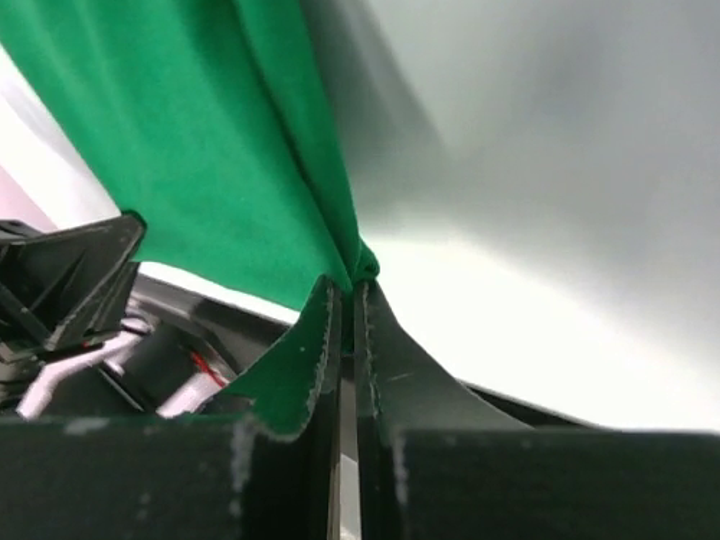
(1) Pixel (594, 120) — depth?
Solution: Pixel (594, 120) sits about 9.8 cm away.
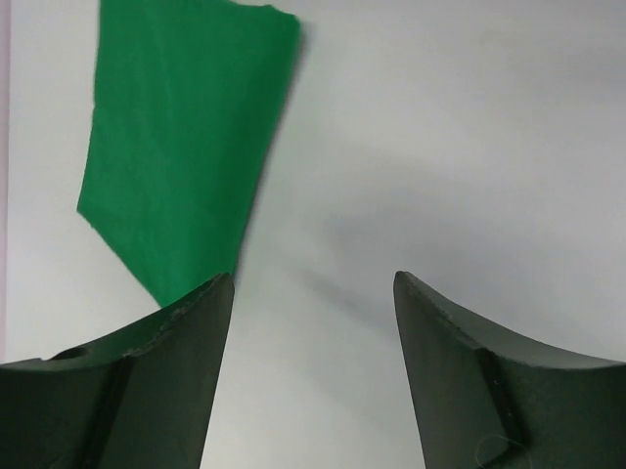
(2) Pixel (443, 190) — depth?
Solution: Pixel (443, 190) sits about 18.9 cm away.
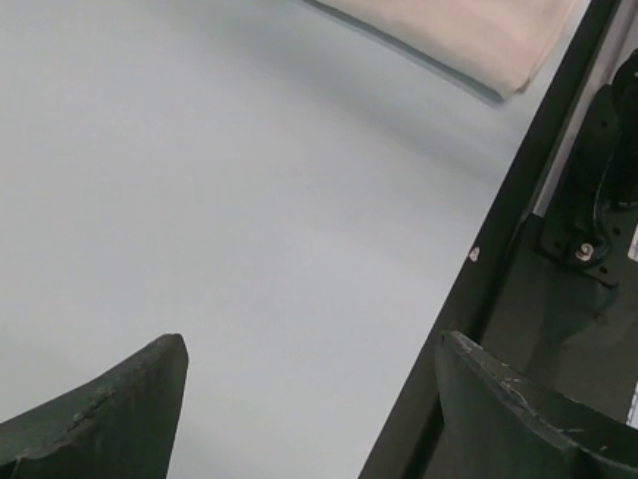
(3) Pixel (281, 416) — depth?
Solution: Pixel (281, 416) sits about 36.1 cm away.
